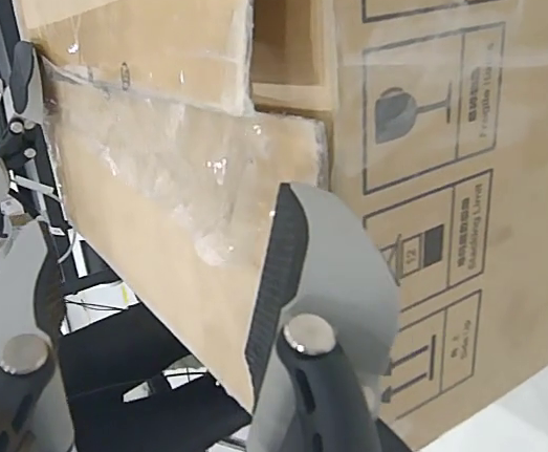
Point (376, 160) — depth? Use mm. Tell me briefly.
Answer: Somewhere near 123 millimetres.
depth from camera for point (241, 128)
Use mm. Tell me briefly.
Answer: Estimated at 134 millimetres.
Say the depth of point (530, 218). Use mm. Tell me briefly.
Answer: I'd estimate 170 millimetres.
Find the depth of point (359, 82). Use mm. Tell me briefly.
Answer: It's roughly 111 millimetres from the lens.
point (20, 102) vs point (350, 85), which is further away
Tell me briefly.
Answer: Point (20, 102) lies farther out.
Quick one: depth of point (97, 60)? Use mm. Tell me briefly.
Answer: 211 millimetres from the camera.
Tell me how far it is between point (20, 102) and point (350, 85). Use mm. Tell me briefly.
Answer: Roughly 277 millimetres in a straight line.
